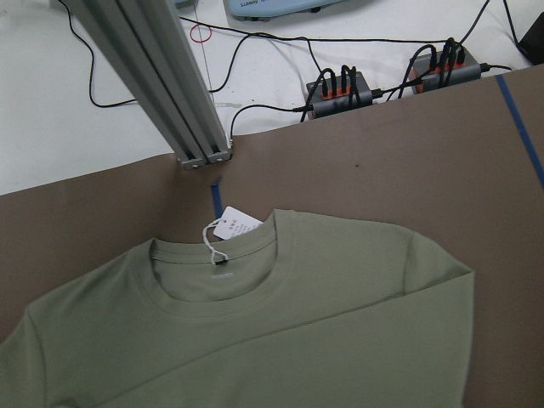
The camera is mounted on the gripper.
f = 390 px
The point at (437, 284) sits 44 centimetres from the camera.
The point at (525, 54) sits 65 centimetres from the camera.
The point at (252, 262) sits 48 centimetres from the camera.
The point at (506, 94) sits 51 centimetres from the camera.
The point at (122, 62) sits 32 centimetres from the camera.
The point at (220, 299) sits 47 centimetres from the camera.
